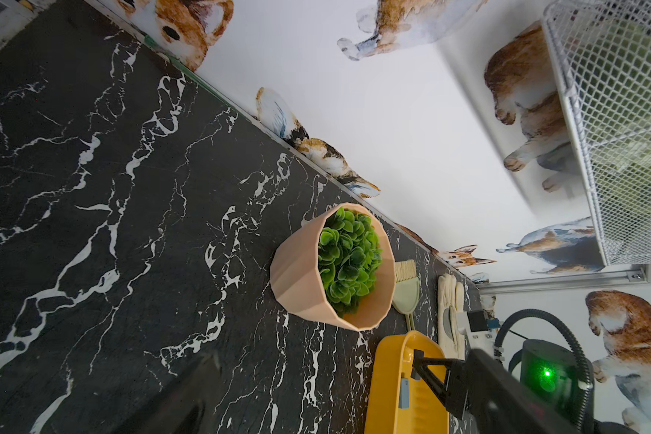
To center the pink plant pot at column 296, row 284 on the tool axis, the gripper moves 0.053 meters left and 0.092 meters down.
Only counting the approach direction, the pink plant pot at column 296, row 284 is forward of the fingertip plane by 0.152 meters.
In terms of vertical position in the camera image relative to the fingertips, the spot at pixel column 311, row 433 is further down.
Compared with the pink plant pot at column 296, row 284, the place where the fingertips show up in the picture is lower.
